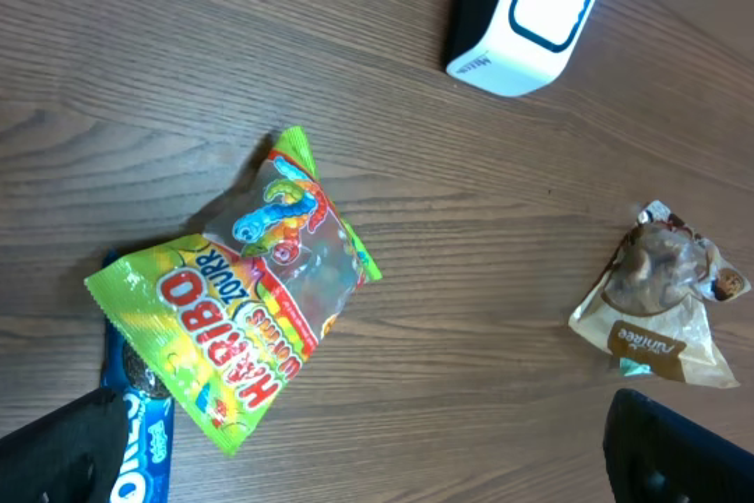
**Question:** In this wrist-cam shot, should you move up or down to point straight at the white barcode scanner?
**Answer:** Up

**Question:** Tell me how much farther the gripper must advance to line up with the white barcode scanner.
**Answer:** 30.8 centimetres

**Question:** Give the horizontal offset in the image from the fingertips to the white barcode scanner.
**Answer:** 11.7 centimetres to the right

